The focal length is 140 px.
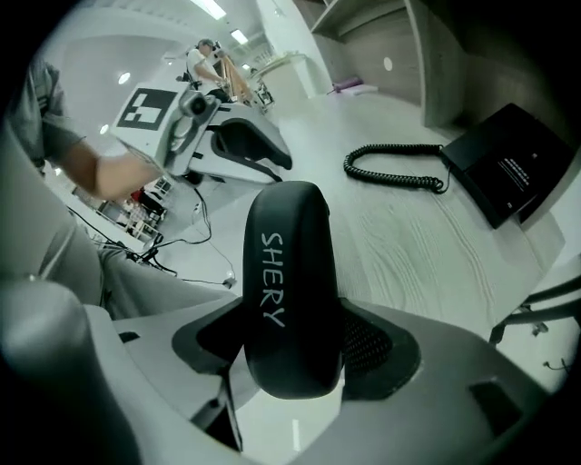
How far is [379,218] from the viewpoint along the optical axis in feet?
0.46

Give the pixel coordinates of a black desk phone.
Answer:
(508,168)

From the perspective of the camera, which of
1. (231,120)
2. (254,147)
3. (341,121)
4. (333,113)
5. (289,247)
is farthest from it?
(333,113)

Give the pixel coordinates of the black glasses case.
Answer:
(289, 281)

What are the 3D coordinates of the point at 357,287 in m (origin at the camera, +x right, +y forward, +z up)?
(0.062, 0.117, -0.053)

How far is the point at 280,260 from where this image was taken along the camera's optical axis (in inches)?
3.49

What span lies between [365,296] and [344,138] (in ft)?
0.95

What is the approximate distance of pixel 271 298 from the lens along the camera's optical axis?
0.08 meters

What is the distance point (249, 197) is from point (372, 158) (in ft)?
4.07

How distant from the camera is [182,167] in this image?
0.12 metres

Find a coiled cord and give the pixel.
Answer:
[395, 179]

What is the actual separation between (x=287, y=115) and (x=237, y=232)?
0.94 meters

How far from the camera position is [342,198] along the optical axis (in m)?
0.17

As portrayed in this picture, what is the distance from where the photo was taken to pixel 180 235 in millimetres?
1619

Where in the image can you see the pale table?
[427,254]

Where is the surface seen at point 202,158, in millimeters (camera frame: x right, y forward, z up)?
(-93, 121, 78)

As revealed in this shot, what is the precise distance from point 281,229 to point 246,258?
0.03 metres

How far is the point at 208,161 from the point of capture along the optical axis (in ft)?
0.40

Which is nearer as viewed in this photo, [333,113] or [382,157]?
[382,157]

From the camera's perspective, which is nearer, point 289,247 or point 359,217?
point 289,247

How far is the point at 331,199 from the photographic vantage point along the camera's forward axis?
180 mm
